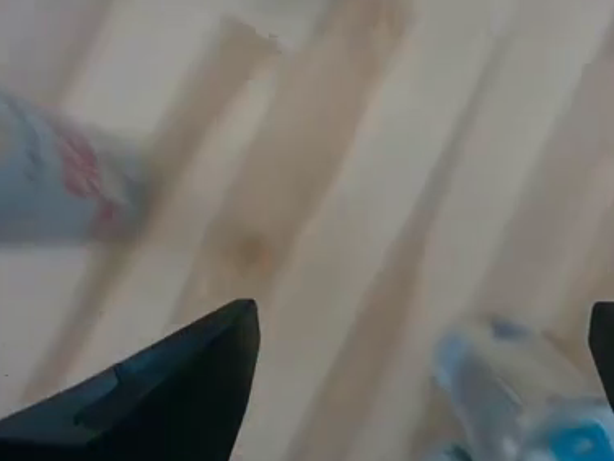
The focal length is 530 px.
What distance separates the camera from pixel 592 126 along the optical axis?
10.07 inches

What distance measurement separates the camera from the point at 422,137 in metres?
0.26

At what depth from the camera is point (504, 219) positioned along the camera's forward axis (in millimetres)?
260

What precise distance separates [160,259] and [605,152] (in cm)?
23.2

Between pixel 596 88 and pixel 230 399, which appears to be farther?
pixel 596 88

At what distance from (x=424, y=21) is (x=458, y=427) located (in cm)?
20.8

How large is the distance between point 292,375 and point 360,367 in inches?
1.36

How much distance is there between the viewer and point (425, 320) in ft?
0.86

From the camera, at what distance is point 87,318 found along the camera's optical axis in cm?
27.3

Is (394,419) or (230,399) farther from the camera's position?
(394,419)

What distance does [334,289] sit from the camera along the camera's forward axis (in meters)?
0.27

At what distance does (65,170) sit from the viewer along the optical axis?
206 millimetres

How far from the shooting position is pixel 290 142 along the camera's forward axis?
0.871 feet

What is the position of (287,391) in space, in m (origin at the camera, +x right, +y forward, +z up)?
(-0.009, 0.269, -0.081)

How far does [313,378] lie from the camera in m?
0.27

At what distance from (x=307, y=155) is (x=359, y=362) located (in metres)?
0.11

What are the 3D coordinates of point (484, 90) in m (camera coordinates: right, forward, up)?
(0.091, 0.259, 0.071)

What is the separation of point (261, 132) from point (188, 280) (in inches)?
3.21

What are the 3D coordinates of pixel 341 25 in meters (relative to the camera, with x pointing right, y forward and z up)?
(0.018, 0.262, 0.102)

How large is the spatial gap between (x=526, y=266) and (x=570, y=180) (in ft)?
0.17
